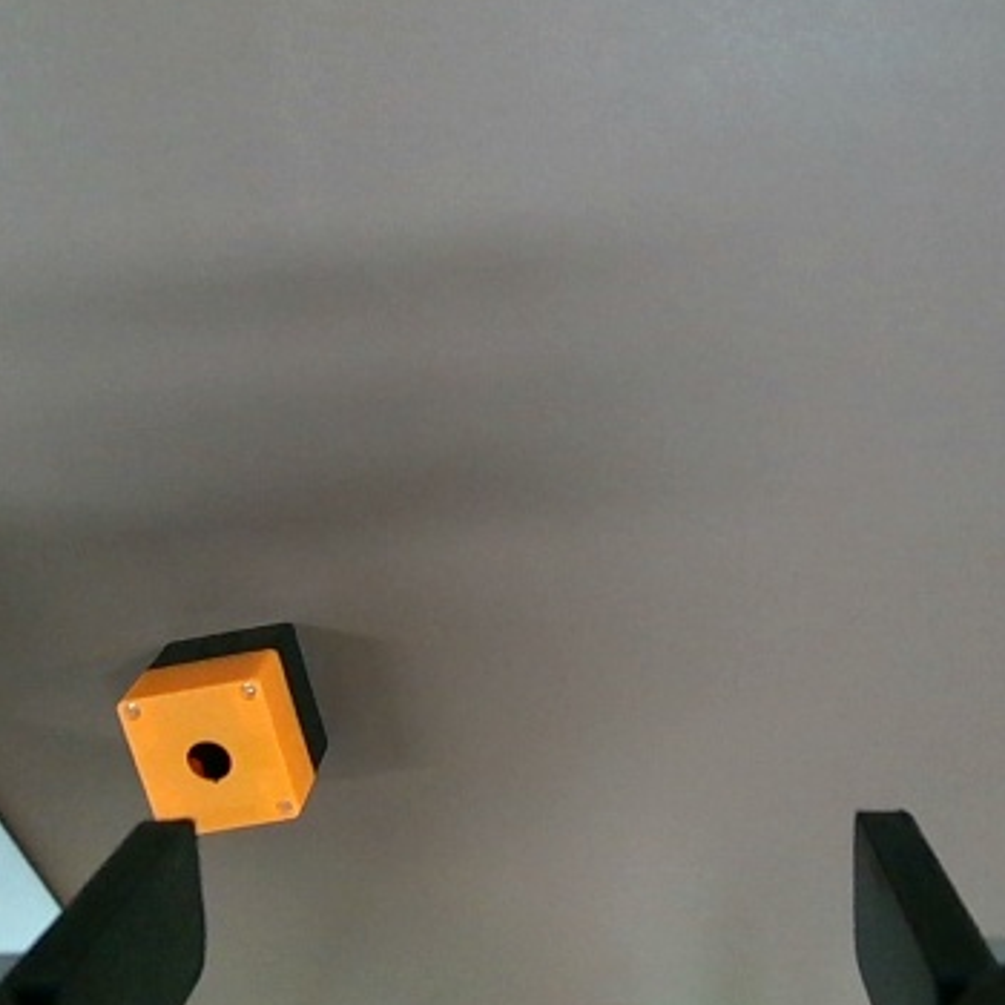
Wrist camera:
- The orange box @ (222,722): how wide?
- 3.6 in wide.
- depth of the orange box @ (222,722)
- Close to 20.9 in.
